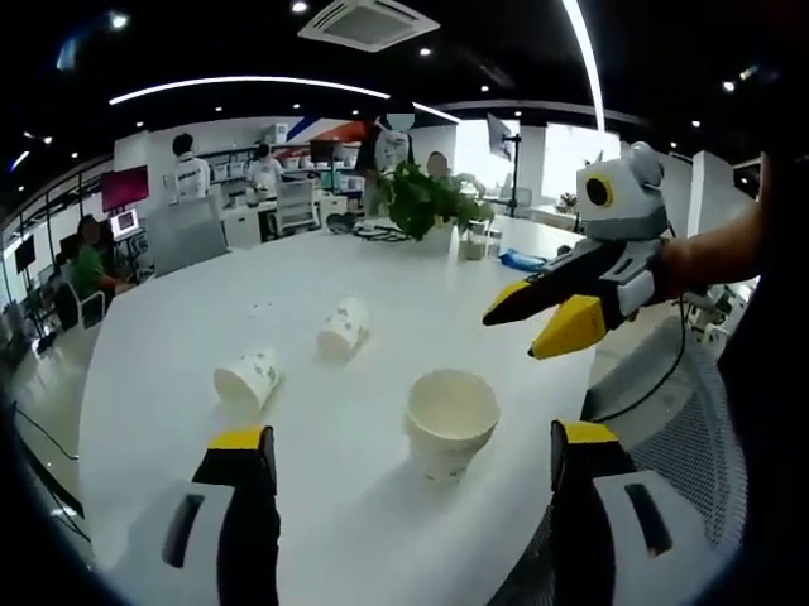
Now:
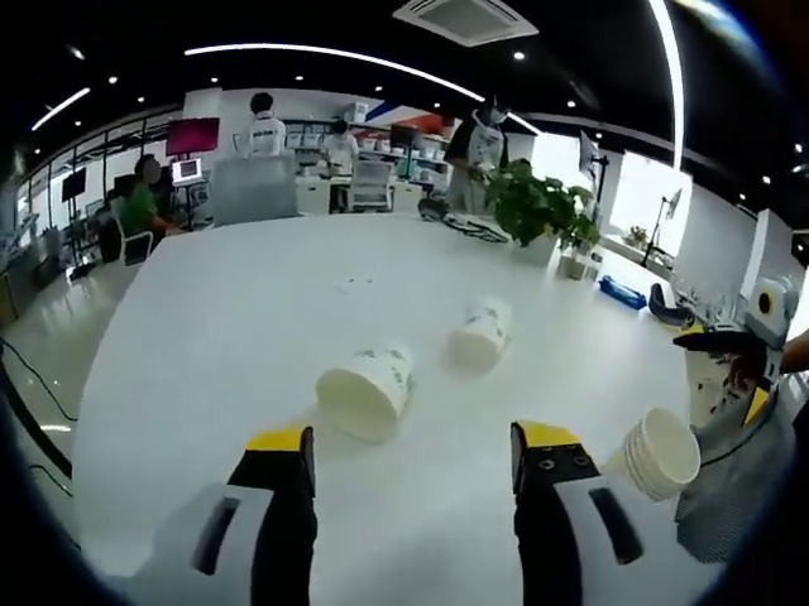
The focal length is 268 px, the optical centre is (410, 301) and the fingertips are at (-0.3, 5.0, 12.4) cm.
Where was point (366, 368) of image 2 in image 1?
[236, 366]
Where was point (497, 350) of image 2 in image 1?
[349, 341]
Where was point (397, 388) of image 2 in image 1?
[258, 378]
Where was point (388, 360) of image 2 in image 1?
[253, 359]
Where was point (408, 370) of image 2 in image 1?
[269, 365]
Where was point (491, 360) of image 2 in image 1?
[346, 350]
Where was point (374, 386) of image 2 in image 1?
[240, 378]
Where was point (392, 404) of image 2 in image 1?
[251, 387]
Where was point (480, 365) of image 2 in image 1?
[340, 356]
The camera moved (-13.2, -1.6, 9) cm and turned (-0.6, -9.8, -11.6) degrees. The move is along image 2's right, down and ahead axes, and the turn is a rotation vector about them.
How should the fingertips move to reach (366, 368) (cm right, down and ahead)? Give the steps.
Same point in image 1: (236, 366)
Lens distortion: too large to triangulate
Estimated depth: about 19.5 cm
Right of the camera: about -3.3 cm
Down from the camera: about 5.0 cm
Offset = (right, down, depth) - fingertips = (-3.3, 5.0, 19.5) - (-0.3, 5.0, 12.4) = (-3.0, 0.0, 7.1) cm
Is that point where the fingertips would close? no
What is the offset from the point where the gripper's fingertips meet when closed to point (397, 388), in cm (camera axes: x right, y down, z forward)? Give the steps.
Same point in image 1: (258, 378)
Lens distortion: too large to triangulate
Estimated depth: about 20.2 cm
Right of the camera: about -1.0 cm
Down from the camera: about 6.8 cm
Offset = (right, down, depth) - fingertips = (-1.0, 6.8, 20.2) - (-0.3, 5.0, 12.4) = (-0.7, 1.8, 7.8) cm
Is that point where the fingertips would close? no
